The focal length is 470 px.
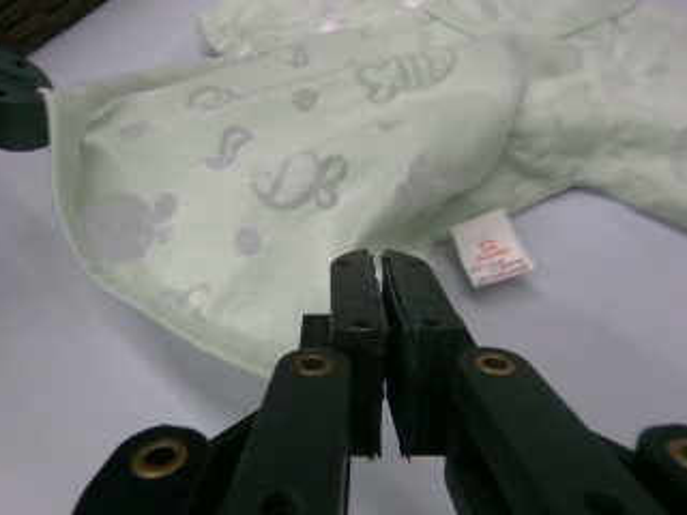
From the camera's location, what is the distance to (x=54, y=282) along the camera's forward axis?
0.630 ft

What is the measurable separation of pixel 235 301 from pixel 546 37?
6.85 inches

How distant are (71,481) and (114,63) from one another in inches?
9.08

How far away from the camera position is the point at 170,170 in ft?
0.510

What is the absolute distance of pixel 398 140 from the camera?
0.151 m

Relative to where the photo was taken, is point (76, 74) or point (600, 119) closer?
point (600, 119)

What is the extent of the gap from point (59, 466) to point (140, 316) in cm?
5.5

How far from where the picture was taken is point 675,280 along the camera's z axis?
0.145m

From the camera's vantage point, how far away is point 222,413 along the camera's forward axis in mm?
147

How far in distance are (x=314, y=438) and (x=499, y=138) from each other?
13.7 cm

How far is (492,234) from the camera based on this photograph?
0.520ft

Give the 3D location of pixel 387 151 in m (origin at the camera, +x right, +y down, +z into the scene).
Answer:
(0.014, -0.034, 0.150)

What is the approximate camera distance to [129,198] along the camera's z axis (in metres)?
0.153

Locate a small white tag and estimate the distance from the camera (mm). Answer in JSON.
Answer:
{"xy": [490, 256], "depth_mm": 155}

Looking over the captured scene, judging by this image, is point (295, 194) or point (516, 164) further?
point (516, 164)

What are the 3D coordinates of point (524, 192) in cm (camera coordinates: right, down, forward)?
(6.6, -2.4, 17.0)

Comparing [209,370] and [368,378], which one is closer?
[368,378]

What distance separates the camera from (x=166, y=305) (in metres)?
0.131
